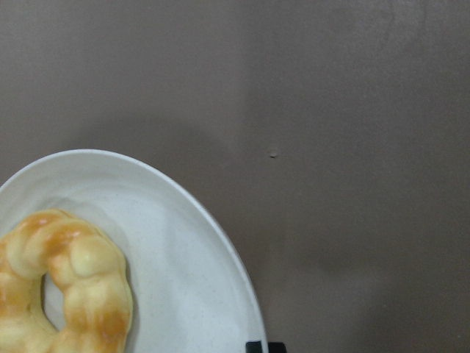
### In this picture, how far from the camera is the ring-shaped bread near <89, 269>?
0.185 meters

